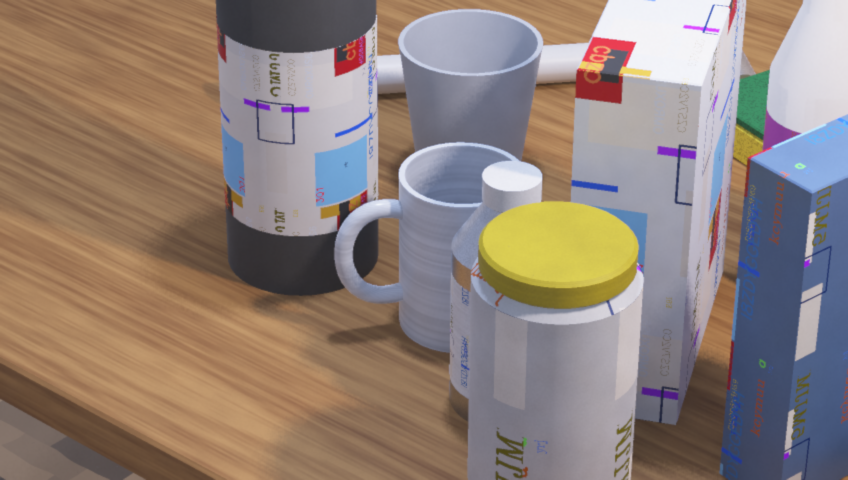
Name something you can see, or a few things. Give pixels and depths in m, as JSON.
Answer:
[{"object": "box", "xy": [663, 166], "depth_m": 1.155}, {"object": "cup", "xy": [470, 96], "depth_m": 1.370}]

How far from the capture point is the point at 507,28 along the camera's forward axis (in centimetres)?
142.7

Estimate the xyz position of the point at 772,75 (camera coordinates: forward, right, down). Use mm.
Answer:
(1271, 188, -89)

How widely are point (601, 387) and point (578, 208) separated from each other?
0.290ft

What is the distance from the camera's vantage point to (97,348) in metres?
1.292

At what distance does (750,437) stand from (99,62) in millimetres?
598

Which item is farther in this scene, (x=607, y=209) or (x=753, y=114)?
(x=753, y=114)

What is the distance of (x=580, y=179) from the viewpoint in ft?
3.843

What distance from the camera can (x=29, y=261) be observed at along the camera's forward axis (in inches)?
53.82

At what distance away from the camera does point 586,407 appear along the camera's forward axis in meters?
1.116

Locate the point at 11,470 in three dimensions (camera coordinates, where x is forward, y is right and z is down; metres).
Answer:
(2.583, -0.453, 0.253)

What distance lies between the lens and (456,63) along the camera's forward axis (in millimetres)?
1443

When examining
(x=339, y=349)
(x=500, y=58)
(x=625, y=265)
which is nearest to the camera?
(x=625, y=265)

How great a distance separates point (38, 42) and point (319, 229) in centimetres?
37.3

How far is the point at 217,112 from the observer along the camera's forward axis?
1.519 m

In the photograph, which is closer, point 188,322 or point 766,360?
point 766,360

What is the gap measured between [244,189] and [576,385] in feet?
0.937

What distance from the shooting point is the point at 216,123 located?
1.506 meters
